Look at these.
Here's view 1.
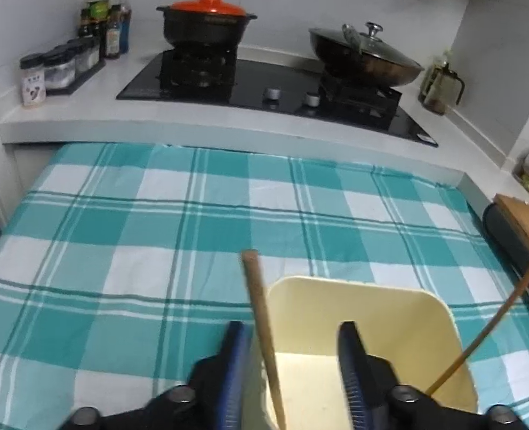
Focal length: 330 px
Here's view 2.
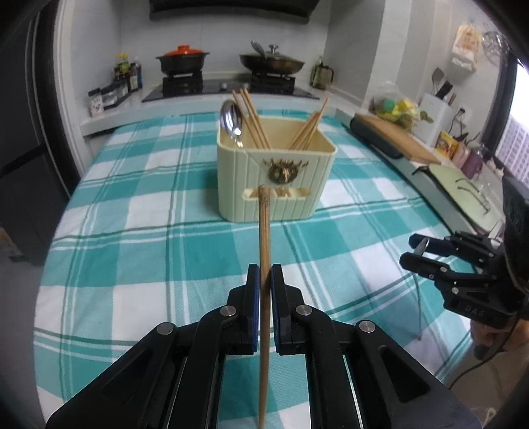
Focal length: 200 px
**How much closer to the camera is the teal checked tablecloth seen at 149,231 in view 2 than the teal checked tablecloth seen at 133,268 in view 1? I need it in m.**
0.091

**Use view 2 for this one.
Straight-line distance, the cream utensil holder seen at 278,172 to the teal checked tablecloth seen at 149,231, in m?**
0.206

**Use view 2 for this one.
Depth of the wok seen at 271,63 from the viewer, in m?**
0.677

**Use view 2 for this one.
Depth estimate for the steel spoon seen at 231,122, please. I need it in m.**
0.286

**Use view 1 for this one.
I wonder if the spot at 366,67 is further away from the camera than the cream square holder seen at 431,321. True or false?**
true

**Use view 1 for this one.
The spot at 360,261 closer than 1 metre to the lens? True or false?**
true

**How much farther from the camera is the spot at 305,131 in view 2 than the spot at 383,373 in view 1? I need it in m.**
0.224

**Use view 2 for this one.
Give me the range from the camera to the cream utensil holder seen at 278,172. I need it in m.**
0.245

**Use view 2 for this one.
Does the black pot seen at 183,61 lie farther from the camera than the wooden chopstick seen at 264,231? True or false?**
true

